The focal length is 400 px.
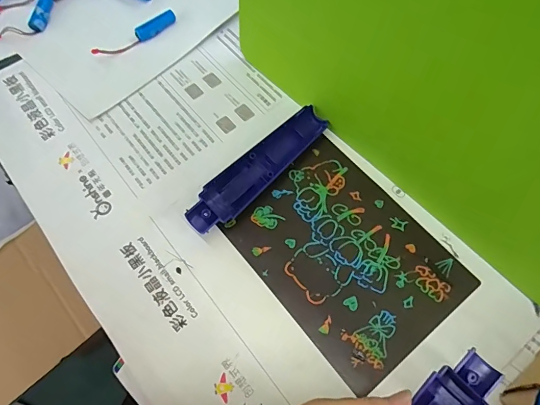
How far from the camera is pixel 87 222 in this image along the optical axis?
372 millimetres

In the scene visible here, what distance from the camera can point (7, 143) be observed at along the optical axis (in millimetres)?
405

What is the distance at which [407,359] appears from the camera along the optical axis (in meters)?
0.319

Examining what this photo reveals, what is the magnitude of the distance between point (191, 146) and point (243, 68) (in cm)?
11.2

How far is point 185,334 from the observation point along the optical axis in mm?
329

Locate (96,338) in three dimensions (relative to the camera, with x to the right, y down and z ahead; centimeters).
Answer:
(-19.0, 14.9, 43.7)

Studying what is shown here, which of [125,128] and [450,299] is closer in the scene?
[450,299]

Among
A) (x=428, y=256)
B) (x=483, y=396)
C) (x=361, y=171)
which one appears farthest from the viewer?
(x=361, y=171)

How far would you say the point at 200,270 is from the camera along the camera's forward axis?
0.351 metres

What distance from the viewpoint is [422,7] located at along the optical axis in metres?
0.394

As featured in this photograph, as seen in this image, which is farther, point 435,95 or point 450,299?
point 435,95

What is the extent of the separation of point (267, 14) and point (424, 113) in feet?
0.629

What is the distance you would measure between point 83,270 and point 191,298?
10.2 cm

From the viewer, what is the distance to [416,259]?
354mm

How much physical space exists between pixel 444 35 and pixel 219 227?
29.7 centimetres

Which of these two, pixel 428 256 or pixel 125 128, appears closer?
pixel 428 256

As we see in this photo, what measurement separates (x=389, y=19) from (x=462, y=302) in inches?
10.66

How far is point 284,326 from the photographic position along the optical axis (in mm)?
329

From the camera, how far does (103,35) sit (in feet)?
1.513

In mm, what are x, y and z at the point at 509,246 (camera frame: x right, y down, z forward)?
(250, 46, 417)

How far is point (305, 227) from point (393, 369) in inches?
5.40

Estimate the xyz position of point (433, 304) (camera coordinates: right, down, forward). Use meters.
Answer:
(0.138, 0.086, 0.337)

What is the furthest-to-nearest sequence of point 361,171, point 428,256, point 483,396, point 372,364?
1. point 361,171
2. point 428,256
3. point 372,364
4. point 483,396
